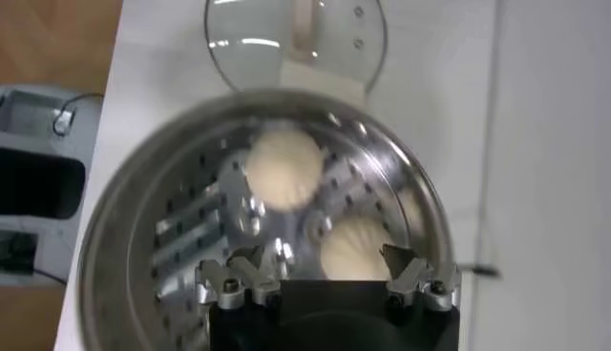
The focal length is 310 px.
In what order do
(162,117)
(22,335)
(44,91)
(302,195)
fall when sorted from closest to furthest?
(302,195)
(162,117)
(44,91)
(22,335)

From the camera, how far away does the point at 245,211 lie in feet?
1.017

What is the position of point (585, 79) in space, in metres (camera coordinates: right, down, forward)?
(0.493, -0.173, 0.553)

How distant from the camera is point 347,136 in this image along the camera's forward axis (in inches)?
12.19

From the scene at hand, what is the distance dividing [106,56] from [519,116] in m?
1.309

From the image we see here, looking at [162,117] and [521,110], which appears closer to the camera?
[162,117]

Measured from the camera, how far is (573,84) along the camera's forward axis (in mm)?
549

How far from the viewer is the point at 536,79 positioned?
1.763 ft

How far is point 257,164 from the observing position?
283 millimetres

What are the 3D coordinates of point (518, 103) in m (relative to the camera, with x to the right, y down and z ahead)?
(0.358, -0.125, 0.529)

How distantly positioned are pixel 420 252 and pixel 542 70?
47.4cm

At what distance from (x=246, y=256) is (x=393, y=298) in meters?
0.089

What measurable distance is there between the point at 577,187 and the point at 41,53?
63.15 inches

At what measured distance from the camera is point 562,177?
1.752ft

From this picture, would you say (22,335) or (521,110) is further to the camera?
(22,335)

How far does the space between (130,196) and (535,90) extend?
63.0 centimetres

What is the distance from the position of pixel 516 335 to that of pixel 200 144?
564mm

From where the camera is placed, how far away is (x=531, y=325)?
0.508m

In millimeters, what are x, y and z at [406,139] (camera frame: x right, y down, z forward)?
(155, -59, 500)

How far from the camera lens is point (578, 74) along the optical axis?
0.551m

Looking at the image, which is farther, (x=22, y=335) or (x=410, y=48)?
(x=22, y=335)

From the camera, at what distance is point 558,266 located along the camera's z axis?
0.522m

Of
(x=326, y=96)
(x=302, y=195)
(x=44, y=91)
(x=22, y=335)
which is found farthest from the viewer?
(x=22, y=335)
